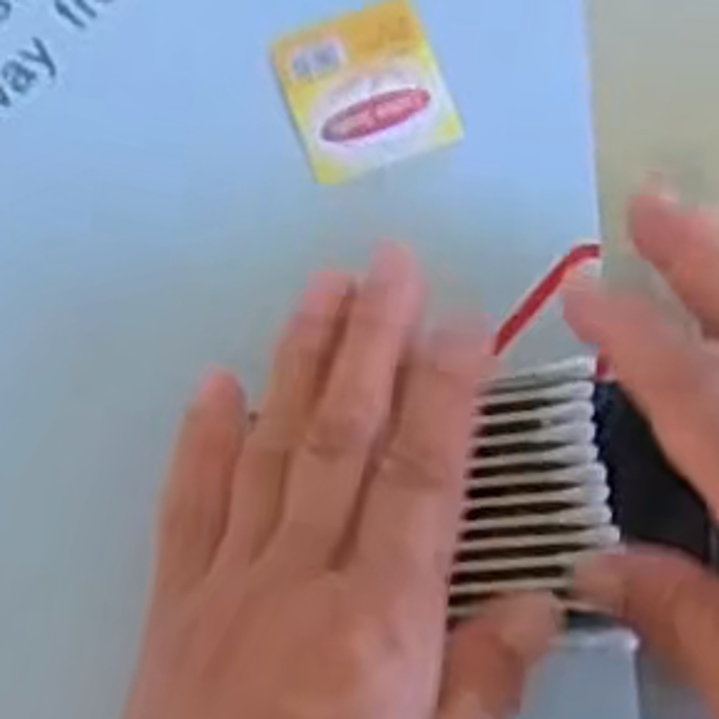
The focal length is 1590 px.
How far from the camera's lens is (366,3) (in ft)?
1.391

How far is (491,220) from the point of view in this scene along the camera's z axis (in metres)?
0.407

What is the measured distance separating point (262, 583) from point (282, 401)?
0.044 m

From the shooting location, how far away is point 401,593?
0.331m

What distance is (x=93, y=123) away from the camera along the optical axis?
425 mm

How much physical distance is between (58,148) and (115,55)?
29 mm

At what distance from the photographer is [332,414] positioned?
356mm

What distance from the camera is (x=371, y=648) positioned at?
0.324 m

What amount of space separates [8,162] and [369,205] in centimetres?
9.6

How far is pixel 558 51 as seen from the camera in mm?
417

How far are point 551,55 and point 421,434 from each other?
12.2 cm

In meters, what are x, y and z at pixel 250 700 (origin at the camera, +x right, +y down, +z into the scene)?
(-0.023, 0.070, 0.326)

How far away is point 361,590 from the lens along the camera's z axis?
330 millimetres

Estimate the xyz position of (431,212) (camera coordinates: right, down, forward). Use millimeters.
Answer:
(19, -37, 411)

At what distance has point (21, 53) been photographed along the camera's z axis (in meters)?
0.430

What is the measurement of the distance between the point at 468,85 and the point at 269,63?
0.173 feet

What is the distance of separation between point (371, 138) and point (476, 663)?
144 mm

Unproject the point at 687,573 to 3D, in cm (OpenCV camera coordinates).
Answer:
(7.0, 4.5, 33.5)
